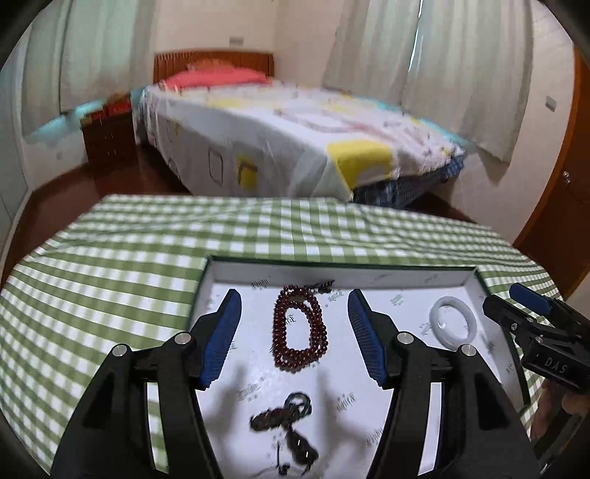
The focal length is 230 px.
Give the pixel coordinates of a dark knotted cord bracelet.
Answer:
(288, 409)

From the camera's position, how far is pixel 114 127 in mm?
1163

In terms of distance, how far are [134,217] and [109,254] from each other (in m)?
0.106

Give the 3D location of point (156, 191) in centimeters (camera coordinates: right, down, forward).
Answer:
(-86.9, -29.0, 120.4)

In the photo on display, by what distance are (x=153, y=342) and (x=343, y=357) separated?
0.168m

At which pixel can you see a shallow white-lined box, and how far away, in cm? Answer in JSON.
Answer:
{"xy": [406, 272], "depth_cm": 22.6}

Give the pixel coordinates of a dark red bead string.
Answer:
(299, 330)

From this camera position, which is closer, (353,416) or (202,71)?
(353,416)

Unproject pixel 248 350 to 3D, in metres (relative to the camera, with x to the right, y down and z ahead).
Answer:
(-0.039, 0.094, 0.169)

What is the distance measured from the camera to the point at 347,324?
0.200 meters

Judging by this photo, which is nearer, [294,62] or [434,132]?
[434,132]

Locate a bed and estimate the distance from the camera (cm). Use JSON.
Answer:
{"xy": [277, 140], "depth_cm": 43.0}

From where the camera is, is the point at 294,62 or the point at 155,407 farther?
the point at 294,62

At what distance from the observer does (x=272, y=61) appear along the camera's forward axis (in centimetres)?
205.8

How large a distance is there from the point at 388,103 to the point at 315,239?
5.367 ft

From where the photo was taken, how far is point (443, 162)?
0.930m

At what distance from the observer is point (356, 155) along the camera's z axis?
1.319ft

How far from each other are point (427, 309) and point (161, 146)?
1.438 metres

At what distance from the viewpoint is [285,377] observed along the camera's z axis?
157 millimetres

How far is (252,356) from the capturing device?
166 mm

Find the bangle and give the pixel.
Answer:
[453, 322]

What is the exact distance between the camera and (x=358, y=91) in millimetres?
1513
